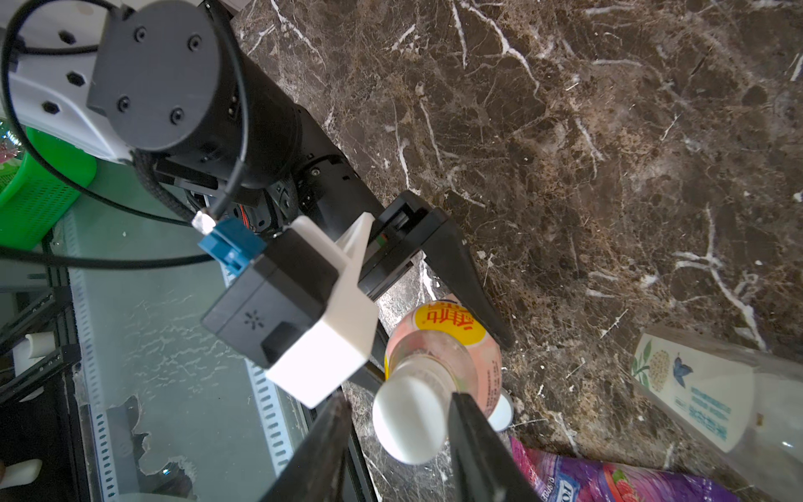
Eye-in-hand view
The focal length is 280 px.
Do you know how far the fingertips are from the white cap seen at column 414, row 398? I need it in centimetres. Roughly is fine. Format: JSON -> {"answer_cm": 1}
